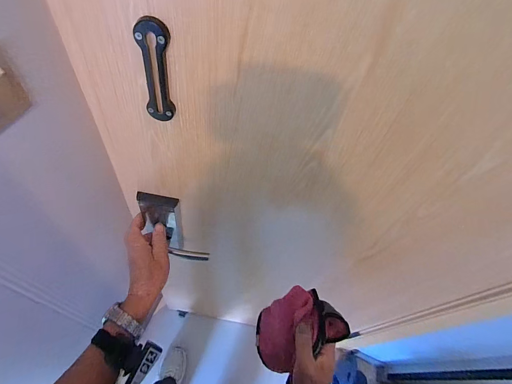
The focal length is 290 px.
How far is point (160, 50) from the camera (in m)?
0.310
